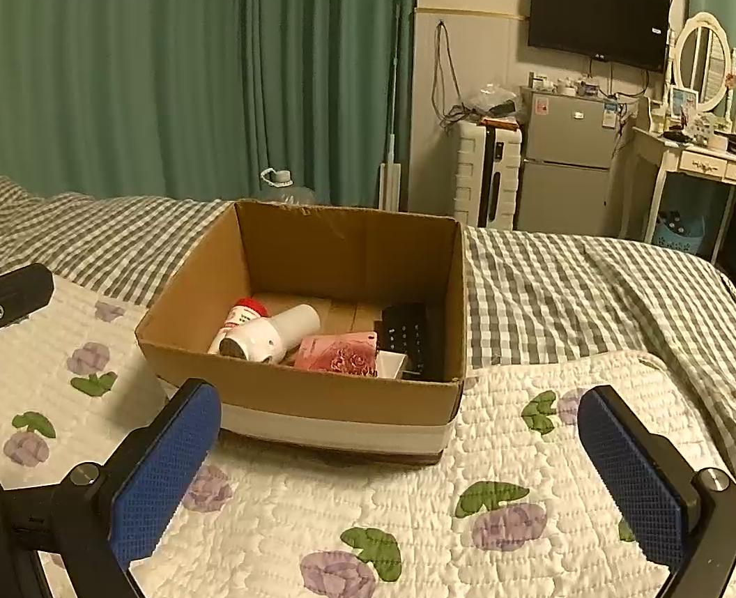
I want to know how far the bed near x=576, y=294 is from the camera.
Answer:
about 0.45 meters
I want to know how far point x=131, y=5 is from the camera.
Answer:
about 1.08 meters
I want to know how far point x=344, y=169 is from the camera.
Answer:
about 2.24 meters
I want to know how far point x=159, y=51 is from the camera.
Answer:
about 1.32 meters
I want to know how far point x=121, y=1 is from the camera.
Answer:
about 1.03 meters
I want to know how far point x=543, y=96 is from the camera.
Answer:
about 1.49 meters
